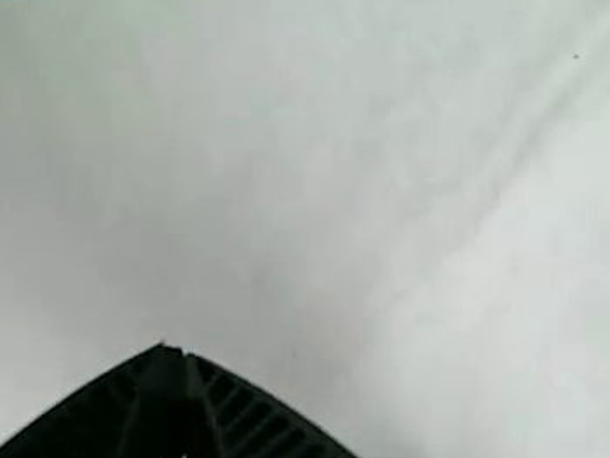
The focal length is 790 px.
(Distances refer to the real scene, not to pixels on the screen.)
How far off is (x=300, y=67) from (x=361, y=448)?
0.12 metres

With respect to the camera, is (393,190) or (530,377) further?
(530,377)

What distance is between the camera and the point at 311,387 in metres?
0.21

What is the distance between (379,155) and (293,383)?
0.220 ft

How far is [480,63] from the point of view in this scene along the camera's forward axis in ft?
0.55

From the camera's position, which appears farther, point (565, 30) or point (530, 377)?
point (530, 377)

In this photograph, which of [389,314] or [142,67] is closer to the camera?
[142,67]

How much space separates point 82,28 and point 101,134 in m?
0.02

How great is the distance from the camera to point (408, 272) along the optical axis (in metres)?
0.19

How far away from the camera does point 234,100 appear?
0.16m

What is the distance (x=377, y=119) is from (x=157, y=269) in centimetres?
6.0

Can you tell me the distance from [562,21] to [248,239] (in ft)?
0.26

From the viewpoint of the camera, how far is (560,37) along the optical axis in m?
0.17

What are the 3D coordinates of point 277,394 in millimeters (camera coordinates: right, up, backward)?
(-7, -44, -206)

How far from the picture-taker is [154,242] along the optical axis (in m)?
0.18

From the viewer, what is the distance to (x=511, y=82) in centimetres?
17.2

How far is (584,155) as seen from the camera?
0.18 meters

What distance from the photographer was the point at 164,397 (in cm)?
12.0

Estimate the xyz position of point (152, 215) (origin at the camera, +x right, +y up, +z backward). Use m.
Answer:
(-0.034, 0.003, -0.172)

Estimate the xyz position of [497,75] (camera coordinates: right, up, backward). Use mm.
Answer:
(39, 32, -170)

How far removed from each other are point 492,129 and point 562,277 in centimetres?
4.9
